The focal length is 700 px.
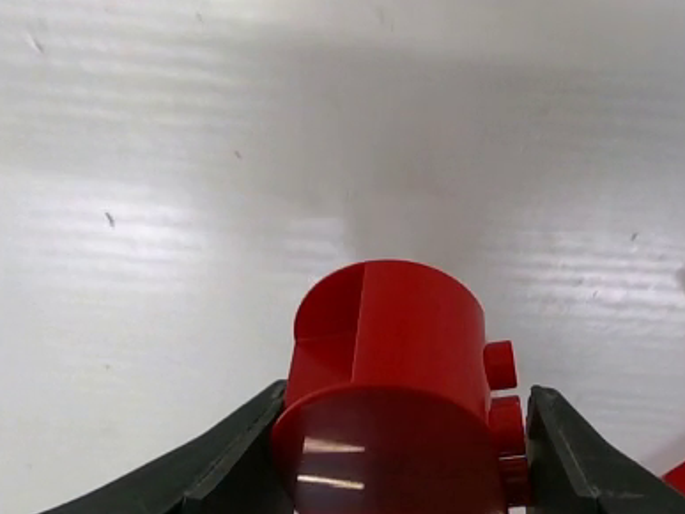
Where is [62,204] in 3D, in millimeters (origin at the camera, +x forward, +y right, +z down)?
(189, -71, -13)

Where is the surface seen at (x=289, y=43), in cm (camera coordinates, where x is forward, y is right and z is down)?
(16.9, -1.2, -4.9)

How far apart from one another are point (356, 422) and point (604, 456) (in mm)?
44

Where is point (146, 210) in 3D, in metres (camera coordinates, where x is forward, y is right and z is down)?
(0.189, -0.050, -0.012)

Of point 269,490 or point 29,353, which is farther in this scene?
point 29,353

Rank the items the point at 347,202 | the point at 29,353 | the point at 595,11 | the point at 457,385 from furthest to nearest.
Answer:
the point at 29,353 > the point at 347,202 > the point at 595,11 > the point at 457,385

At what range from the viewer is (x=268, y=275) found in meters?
0.196

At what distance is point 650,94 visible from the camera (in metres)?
0.170

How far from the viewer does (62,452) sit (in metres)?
0.226

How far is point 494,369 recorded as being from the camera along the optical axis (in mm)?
136

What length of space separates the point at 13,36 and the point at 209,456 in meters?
0.118

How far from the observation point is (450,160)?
0.590 ft

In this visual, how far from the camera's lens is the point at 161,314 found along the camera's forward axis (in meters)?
0.203

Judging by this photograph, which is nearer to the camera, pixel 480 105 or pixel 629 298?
pixel 480 105

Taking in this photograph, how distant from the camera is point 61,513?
3.27 inches

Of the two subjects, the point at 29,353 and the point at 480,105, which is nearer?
the point at 480,105

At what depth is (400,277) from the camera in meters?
0.141

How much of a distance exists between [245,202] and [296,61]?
0.039m

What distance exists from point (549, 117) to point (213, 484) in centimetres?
12.5

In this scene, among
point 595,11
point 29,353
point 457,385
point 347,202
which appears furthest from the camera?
point 29,353

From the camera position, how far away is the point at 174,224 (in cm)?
19.0

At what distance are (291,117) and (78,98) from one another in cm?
5.0

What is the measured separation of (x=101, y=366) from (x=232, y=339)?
0.131ft
